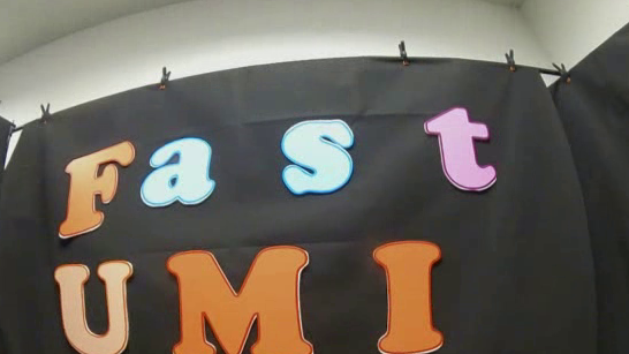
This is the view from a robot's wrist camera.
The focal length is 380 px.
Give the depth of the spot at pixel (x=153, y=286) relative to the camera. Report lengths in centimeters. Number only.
82.0
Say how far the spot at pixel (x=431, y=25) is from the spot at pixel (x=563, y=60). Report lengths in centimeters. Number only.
59.7
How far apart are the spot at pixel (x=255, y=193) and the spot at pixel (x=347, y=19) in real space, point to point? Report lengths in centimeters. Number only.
94.8
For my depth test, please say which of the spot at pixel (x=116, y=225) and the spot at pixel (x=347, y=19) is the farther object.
spot at pixel (x=347, y=19)
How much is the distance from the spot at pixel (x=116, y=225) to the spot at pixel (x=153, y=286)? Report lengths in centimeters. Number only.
22.5
